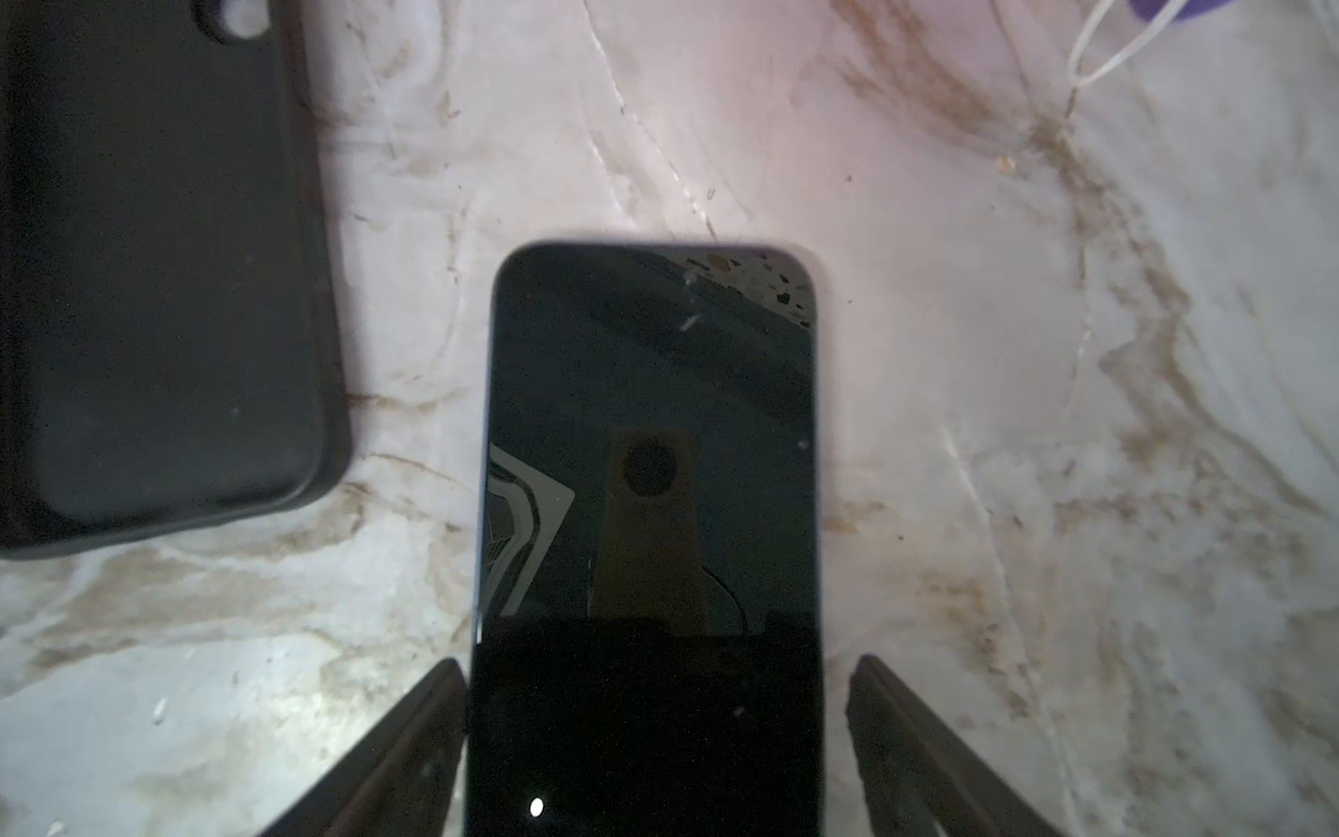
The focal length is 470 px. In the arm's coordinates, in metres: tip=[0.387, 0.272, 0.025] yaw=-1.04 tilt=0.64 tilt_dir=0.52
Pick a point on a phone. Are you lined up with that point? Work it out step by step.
Phone: pixel (648, 669)
Where the gripper would land if lowered vertically: (656, 683)
Gap right in the image ≈ -0.001 m
Gap up in the image ≈ 0.003 m
Image right, in the arm's axes = (cos(yaw), sin(yaw)) = (cos(-1.04), sin(-1.04)) = (0.506, -0.862)
Image up, in the arm's axes = (-sin(yaw), cos(yaw)) = (0.862, 0.506)
Move = gap right · image right + gap up · image up = -0.001 · (0.506, -0.862) + 0.003 · (0.862, 0.506) = (0.002, 0.002) m
Goal = tip + move = (0.387, 0.272) + (0.002, 0.002) = (0.389, 0.274) m
Length of the move = √(0.002² + 0.002²) = 0.003 m
Lined up (within 0.02 m)? 0.003 < 0.02, so yes
